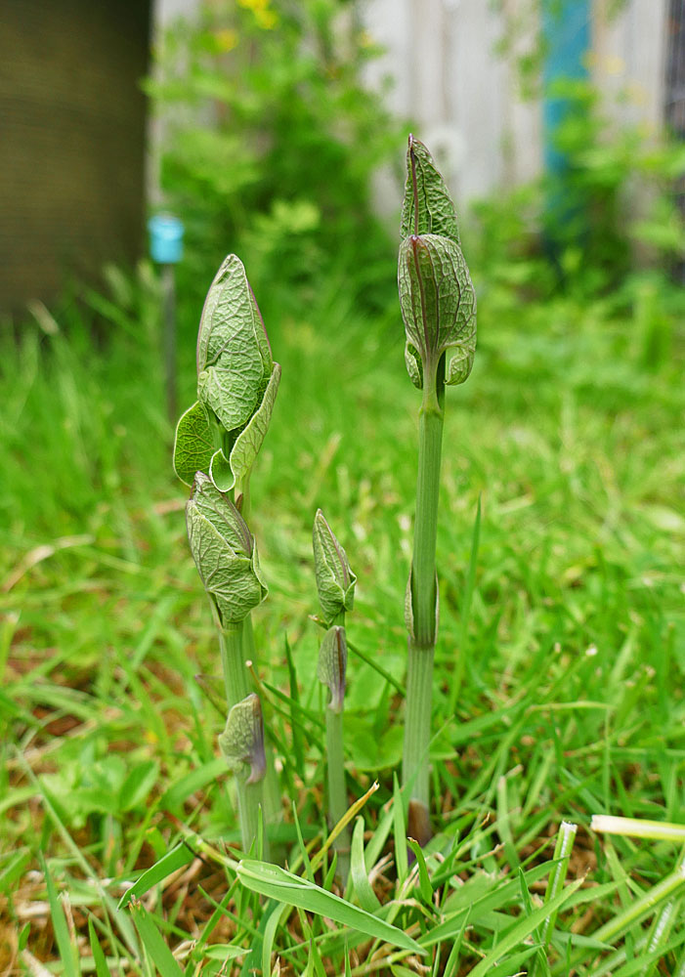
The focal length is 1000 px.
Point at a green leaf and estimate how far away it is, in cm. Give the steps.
Position in the image: (318, 902)
Edge pixels: (237, 867), (423, 951)
Apparent size = sqrt((423 - 237)^2 + (951 - 867)^2) = 204 px
True size ≈ 5.9 cm
Depth = focal length * true size / apparent size = 1000 * 5.9 / 204 = 28.9 cm
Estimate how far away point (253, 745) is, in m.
0.306
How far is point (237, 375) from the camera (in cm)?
28.3
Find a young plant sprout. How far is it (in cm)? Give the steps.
Position in the image: (427, 370)
Edge pixels: (417, 839), (427, 150)
Apparent size = sqrt((427 - 417)^2 + (839 - 150)^2) = 689 px
True size ≈ 19.5 cm
Depth = focal length * true size / apparent size = 1000 * 19.5 / 689 = 28.3 cm
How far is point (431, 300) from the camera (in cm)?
27.2
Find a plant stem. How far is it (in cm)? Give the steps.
Position in the image: (425, 607)
Edge pixels: (417, 837), (441, 361)
Apparent size = sqrt((441 - 417)^2 + (837 - 361)^2) = 477 px
True size ≈ 14.8 cm
Depth = focal length * true size / apparent size = 1000 * 14.8 / 477 = 31.0 cm
